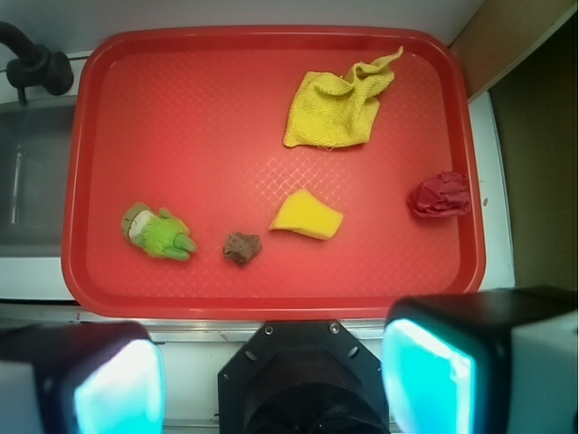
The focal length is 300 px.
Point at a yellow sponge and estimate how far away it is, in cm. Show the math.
Pixel: (308, 218)
Opposite edges: (281, 205), (333, 235)
Size in the image = √((333 − 281)² + (235 − 205)²) = 60 px
Actual size ≈ 5.3 cm
Distance from the camera = focal length × actual size ÷ size in the image = 300 × 5.3 ÷ 60 = 26.5 cm
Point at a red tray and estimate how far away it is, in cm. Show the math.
Pixel: (271, 55)
Opposite edges: (69, 174), (476, 174)
Size in the image = 476 − 69 = 407 px
Actual size ≈ 40.3 cm
Distance from the camera = focal length × actual size ÷ size in the image = 300 × 40.3 ÷ 407 = 29.7 cm
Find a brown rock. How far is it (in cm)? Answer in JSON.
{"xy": [241, 247], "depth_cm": 25.9}
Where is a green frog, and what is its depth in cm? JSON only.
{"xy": [157, 233], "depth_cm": 25.8}
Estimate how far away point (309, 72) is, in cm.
30.0
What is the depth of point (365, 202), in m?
0.295
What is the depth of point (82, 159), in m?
0.293
